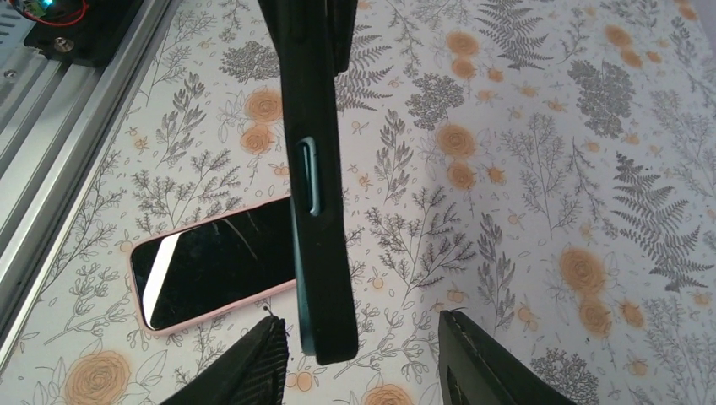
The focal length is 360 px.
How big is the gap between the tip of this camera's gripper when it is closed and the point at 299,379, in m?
0.199

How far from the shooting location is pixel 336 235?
9.2 cm

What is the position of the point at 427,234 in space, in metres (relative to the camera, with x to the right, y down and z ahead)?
(0.062, 0.026, 0.328)

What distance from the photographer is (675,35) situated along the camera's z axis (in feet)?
1.697

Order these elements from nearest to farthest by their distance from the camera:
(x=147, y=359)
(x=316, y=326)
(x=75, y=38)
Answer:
1. (x=316, y=326)
2. (x=147, y=359)
3. (x=75, y=38)

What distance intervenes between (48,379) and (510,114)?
46.6cm

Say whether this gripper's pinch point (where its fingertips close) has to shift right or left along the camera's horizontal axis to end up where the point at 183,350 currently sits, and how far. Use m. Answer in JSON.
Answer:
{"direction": "left", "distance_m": 0.130}

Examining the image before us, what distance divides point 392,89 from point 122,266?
11.87 inches

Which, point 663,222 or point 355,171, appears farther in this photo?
point 663,222

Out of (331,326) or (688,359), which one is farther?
(688,359)

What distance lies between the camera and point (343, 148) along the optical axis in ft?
1.156

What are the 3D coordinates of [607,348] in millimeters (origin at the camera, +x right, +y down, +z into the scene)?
(214, 123, 310)

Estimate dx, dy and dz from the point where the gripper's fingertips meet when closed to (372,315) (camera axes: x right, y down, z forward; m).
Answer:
(0.009, 0.054, 0.197)

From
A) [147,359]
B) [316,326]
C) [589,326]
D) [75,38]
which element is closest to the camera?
[316,326]

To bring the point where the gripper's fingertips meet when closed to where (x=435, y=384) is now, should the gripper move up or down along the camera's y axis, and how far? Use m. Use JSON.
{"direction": "down", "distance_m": 0.104}

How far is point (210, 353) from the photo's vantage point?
264 millimetres

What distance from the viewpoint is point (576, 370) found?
298 mm

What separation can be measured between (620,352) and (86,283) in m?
0.438

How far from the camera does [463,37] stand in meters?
0.444

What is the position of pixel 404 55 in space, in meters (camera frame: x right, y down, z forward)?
(0.052, -0.173, 0.416)

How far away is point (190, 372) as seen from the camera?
25.7 cm

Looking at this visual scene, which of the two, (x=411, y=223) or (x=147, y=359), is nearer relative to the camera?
(x=147, y=359)

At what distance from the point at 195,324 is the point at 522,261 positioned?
0.923 feet

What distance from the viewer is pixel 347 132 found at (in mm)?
360

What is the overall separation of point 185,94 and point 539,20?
1.485 ft

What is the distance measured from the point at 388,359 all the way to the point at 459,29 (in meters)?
0.392

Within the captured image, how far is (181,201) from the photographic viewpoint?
1.006 feet
